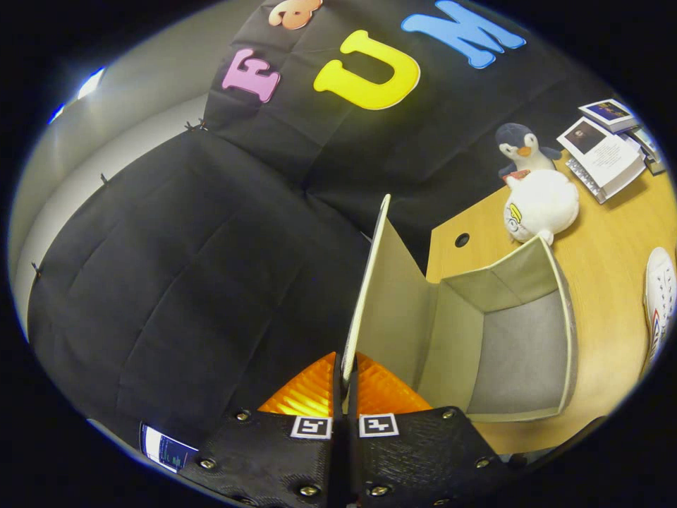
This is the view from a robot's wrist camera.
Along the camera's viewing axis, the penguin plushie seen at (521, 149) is 32.9 cm out.
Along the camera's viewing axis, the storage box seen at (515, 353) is 26.0 cm out.
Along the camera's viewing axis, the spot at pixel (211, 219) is 76.7 cm out.
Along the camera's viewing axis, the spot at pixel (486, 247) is 53.6 cm out.
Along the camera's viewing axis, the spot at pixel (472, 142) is 56.8 cm out.
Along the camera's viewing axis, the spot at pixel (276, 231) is 87.4 cm out.
